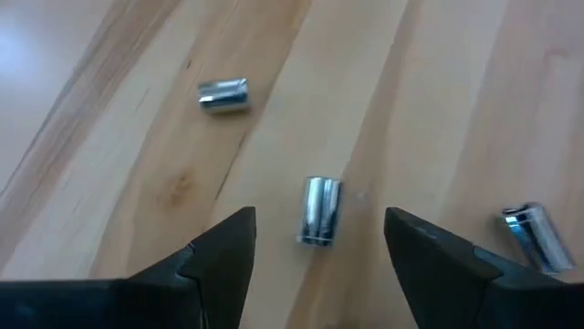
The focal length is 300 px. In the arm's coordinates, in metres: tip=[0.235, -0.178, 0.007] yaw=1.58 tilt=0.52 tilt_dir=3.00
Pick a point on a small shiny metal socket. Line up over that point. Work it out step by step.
Small shiny metal socket: pixel (526, 219)
Spot straight below the gripper: (319, 218)
Gap right in the picture ≈ 0.084 m
Gap up in the picture ≈ -0.001 m
Picture right, in the arm's axes = (cos(yaw), sin(yaw)) = (cos(1.58), sin(1.58)) = (-0.009, 1.000)
Picture up, in the arm's axes = (-sin(yaw), cos(yaw)) = (-1.000, -0.009)
Move = gap right * picture right + gap up * picture up = 0.084 * (-0.009, 1.000) + (-0.001) * (-1.000, -0.009) = (0.000, 0.084) m
Goal = tip + move = (0.235, -0.178) + (0.000, 0.084) = (0.235, -0.094) m
Length of the move = sqrt(0.000^2 + 0.084^2) = 0.084 m
Lined up to begin with (within 0.02 m)? 0.084 >= 0.02, so no
